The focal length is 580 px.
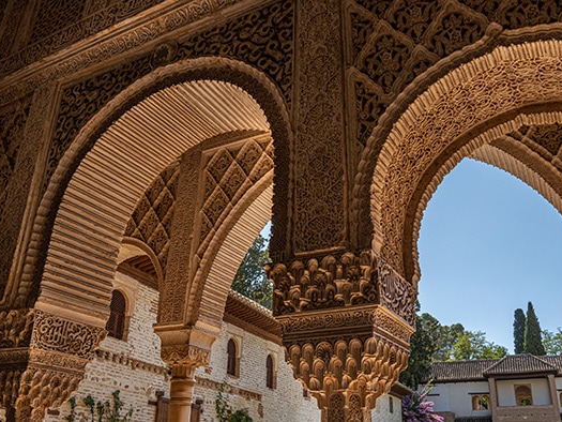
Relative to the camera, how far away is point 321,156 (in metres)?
3.86

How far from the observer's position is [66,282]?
5.03 meters

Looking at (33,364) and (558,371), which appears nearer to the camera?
(33,364)

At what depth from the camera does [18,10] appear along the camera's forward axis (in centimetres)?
684

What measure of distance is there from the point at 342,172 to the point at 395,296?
855 millimetres

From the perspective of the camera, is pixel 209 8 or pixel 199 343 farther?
pixel 199 343

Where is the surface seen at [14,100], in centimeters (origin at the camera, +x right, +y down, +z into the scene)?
(-282, -117, 618)

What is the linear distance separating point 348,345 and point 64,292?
2.79 m

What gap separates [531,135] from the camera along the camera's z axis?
5745 mm

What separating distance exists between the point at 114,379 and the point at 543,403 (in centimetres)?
2714

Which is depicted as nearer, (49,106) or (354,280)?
(354,280)

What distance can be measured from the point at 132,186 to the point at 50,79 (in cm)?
151

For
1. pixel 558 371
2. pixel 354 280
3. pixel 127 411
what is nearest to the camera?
pixel 354 280

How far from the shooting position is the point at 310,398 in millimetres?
17840

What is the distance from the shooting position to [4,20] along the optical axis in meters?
6.92

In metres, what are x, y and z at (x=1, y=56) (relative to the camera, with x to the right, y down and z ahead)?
(-3.16, -1.75, 6.61)

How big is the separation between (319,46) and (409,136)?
1.01 meters

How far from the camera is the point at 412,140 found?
396 cm

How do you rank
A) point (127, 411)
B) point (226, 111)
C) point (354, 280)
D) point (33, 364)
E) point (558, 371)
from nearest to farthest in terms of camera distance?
point (354, 280) → point (33, 364) → point (226, 111) → point (127, 411) → point (558, 371)

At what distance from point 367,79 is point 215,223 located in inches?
136

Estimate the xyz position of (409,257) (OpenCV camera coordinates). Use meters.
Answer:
(0.89, 0.32, 3.98)

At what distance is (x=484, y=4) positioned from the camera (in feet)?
12.3

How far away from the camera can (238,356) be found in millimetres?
13433
